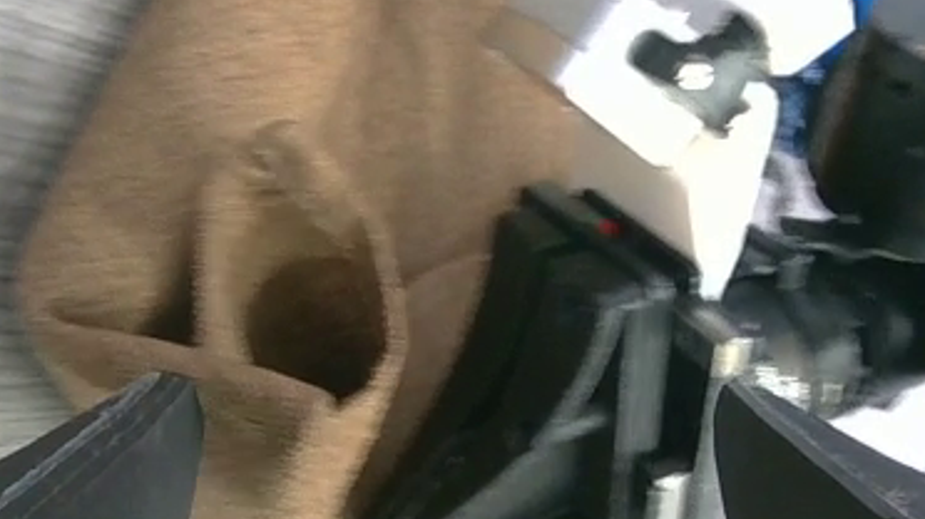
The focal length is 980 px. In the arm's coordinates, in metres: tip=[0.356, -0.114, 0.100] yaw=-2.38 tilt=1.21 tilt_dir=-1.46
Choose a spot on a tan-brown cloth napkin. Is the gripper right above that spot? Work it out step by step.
Tan-brown cloth napkin: pixel (302, 155)
Spot straight below the gripper: (208, 377)
Gap right in the picture ~ 0.031 m
Gap up in the picture ~ 0.042 m
Picture right, in the arm's axes = (cos(yaw), sin(yaw)) = (cos(-2.38), sin(-2.38)) = (-0.724, -0.690)
Picture up, in the arm's axes = (-sin(yaw), cos(yaw)) = (0.690, -0.724)
Move = gap right * picture right + gap up * picture up = 0.031 * (-0.724, -0.690) + 0.042 * (0.690, -0.724) = (0.007, -0.052) m
New position = tip + move = (0.356, -0.114) + (0.007, -0.052) = (0.363, -0.166) m
Distance to move = sqrt(0.007**2 + (-0.052)**2) = 0.052 m
Lined up (within 0.02 m)? 0.052 >= 0.02, so no
